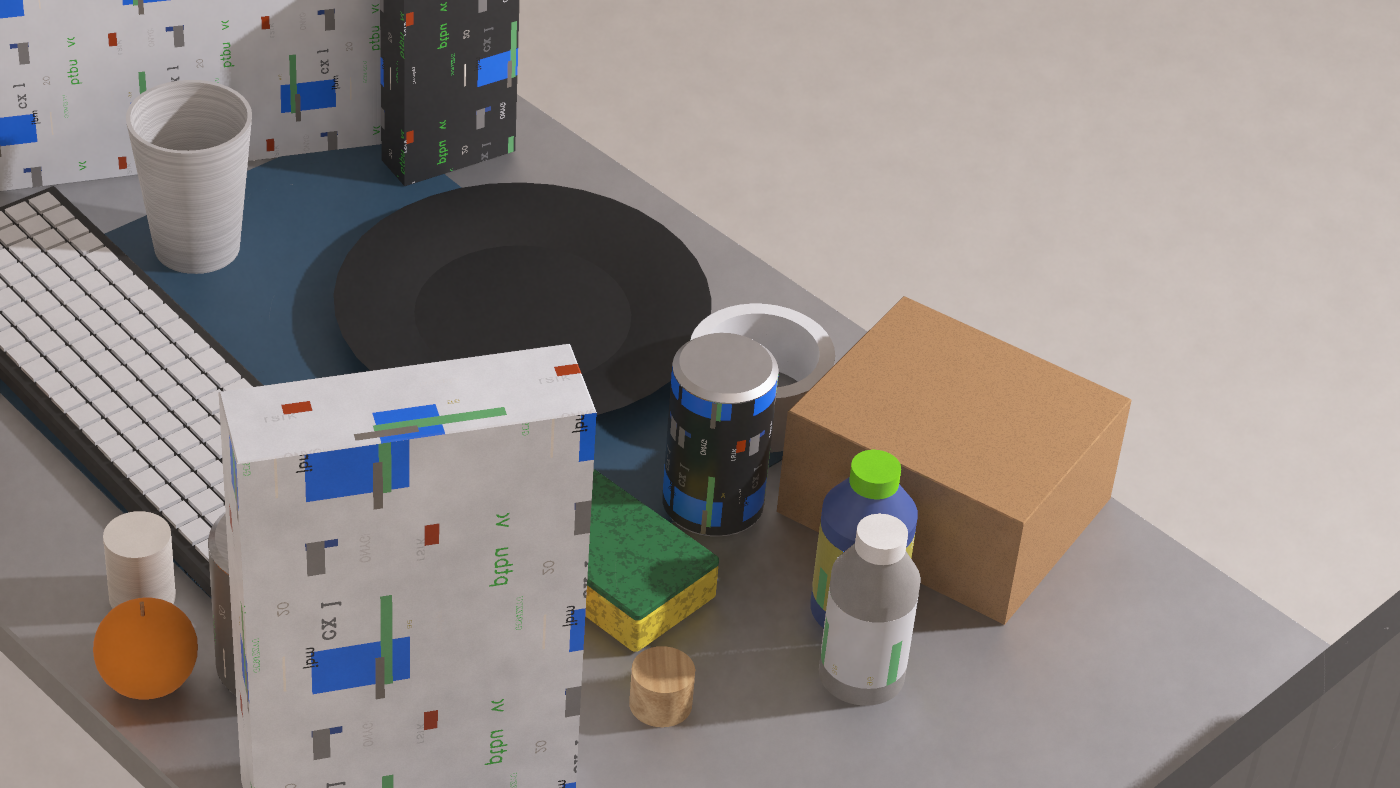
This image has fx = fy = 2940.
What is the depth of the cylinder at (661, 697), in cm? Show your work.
True size ≈ 4.8 cm
Endpoints: (659, 726), (665, 647)
Apparent size = √((665 - 659)² + (726 - 647)²) = 79 px
Distance from the camera = focal length · true size / apparent size = 2940 · 4.8 / 79 = 178.6 cm
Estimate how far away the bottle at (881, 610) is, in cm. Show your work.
True size ≈ 5.1 cm
Endpoints: (827, 603), (914, 615)
Apparent size = √((914 - 827)² + (615 - 603)²) = 88 px
Distance from the camera = focal length · true size / apparent size = 2940 · 5.1 / 88 = 170.4 cm
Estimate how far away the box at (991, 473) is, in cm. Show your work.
True size ≈ 20.1 cm
Endpoints: (814, 386), (1089, 522)
Apparent size = √((1089 - 814)² + (522 - 386)²) = 307 px
Distance from the camera = focal length · true size / apparent size = 2940 · 20.1 / 307 = 192.5 cm
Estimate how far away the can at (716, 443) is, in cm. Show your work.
True size ≈ 13.3 cm
Endpoints: (707, 535), (729, 333)
Apparent size = √((729 - 707)² + (535 - 333)²) = 203 px
Distance from the camera = focal length · true size / apparent size = 2940 · 13.3 / 203 = 192.6 cm
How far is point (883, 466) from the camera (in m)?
1.764
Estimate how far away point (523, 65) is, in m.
3.627
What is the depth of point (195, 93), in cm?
202.6
